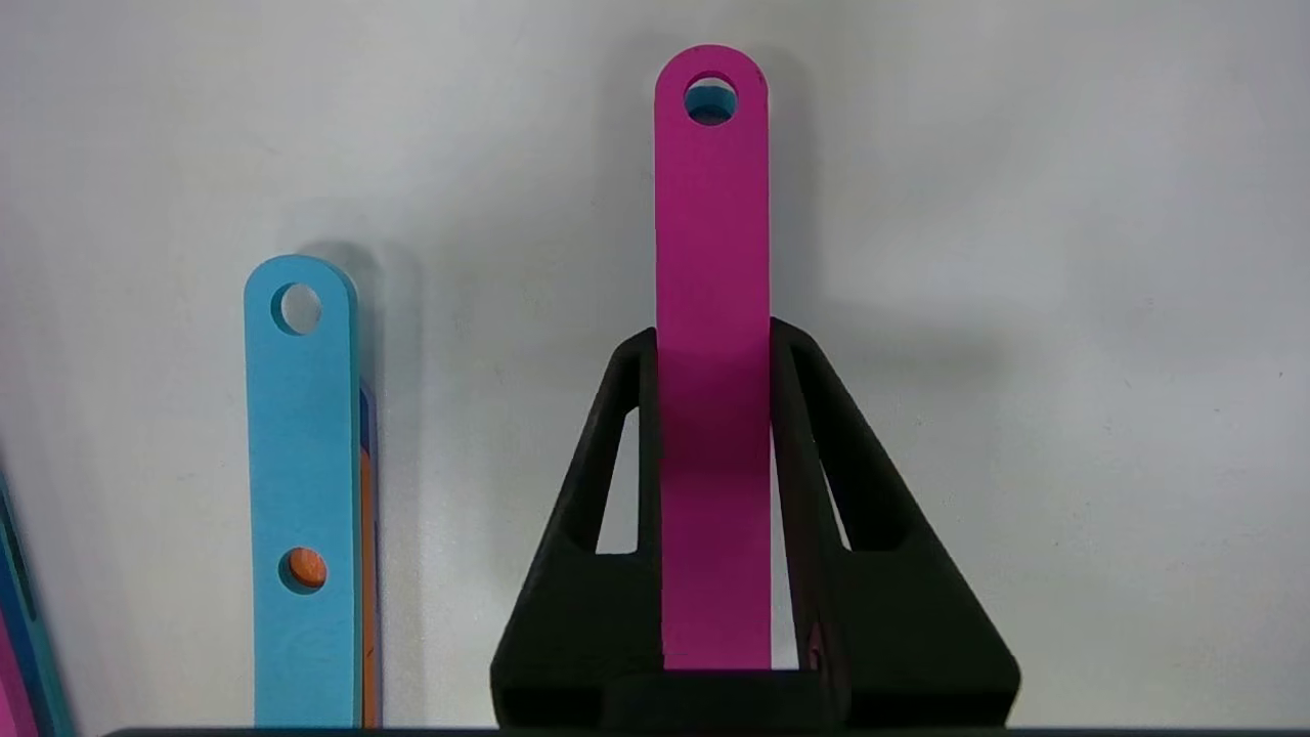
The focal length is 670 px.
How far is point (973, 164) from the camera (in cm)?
12.7
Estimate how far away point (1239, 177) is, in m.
0.125
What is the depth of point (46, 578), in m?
0.141
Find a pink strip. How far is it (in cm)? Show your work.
Location: (712, 257)
Edges: (657, 357), (769, 356)
Apparent span = √((769 − 657)² + (357 − 356)²) = 112 px
Real span ≈ 1.9 cm
Distance = focal length × real span / apparent span = 670 × 1.9 / 112 = 11.4 cm
